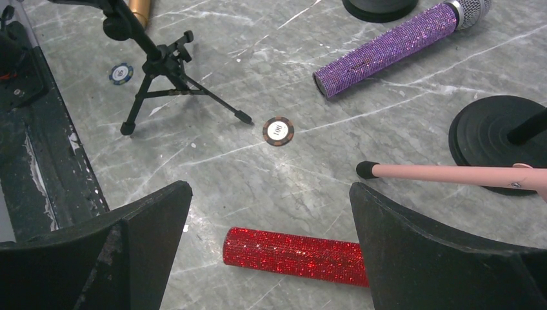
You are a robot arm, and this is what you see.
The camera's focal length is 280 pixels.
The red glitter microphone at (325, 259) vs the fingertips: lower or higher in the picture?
lower

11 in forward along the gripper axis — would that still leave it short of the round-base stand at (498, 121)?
no

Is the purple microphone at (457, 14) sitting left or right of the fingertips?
right

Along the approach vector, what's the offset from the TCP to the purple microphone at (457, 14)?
~26 cm

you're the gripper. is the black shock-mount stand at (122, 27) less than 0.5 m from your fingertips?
yes

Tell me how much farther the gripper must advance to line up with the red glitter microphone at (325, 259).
~1 cm

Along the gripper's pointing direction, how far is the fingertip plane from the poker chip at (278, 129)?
~17 cm

